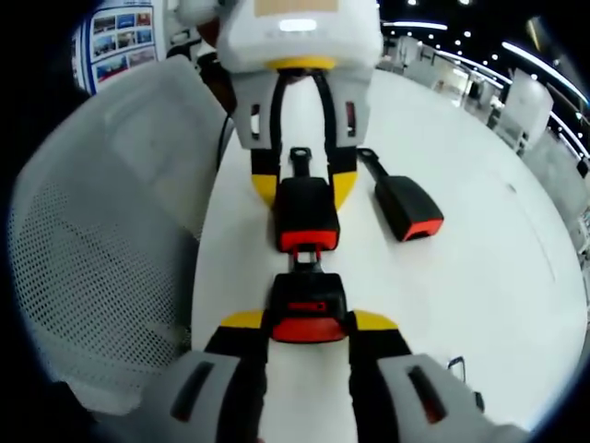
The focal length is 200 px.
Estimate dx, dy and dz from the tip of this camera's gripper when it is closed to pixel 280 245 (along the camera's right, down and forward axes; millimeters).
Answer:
(-20, -47, 28)

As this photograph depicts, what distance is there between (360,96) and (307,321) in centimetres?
14.3

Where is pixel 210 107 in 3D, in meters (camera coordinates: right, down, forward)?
(-0.163, -0.214, 0.278)

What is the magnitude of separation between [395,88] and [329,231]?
36.45 inches

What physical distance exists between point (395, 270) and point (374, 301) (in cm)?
3.4

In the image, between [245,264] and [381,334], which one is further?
[245,264]

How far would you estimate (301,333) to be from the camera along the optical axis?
103 mm

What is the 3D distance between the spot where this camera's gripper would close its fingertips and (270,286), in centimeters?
3.7

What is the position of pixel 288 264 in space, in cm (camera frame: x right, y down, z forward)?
(-1.0, 3.1, 15.7)

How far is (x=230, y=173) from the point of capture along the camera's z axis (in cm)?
23.1

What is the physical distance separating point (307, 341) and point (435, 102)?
1.032m

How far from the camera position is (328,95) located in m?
0.105

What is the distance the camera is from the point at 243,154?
257mm

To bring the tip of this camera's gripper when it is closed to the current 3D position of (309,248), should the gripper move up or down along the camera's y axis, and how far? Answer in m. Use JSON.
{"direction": "up", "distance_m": 0.044}

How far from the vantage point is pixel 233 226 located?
0.181m

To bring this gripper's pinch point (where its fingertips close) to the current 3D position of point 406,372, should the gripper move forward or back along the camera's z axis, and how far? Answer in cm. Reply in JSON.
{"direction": "back", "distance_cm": 8.0}

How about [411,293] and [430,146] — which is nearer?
[411,293]

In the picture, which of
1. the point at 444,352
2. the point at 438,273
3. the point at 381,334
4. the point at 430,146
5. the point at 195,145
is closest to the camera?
the point at 381,334

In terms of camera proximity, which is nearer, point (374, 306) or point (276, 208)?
point (374, 306)

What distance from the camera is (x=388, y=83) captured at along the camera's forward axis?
2.348ft

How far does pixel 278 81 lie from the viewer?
9.7 cm

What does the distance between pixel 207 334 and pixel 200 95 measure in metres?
0.346

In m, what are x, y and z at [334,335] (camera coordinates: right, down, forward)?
(0.020, 0.066, 0.103)

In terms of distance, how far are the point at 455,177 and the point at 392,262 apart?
22.6 centimetres

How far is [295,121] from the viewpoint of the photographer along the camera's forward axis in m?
0.325

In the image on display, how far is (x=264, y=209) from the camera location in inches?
7.59

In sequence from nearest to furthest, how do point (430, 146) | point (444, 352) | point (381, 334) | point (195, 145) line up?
point (381, 334) → point (444, 352) → point (195, 145) → point (430, 146)
